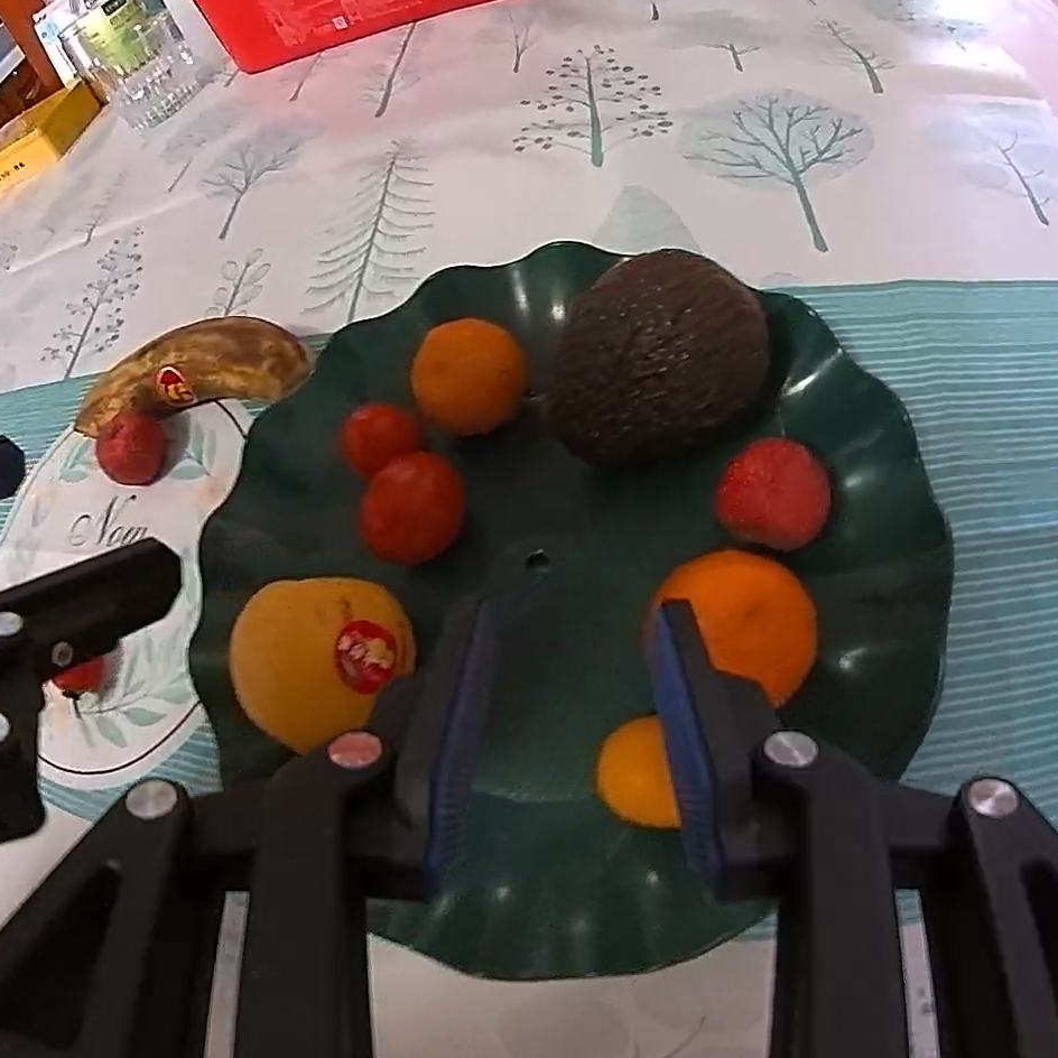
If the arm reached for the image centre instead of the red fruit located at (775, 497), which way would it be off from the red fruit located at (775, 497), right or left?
Left.
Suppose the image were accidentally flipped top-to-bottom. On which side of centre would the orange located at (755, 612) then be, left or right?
Right.
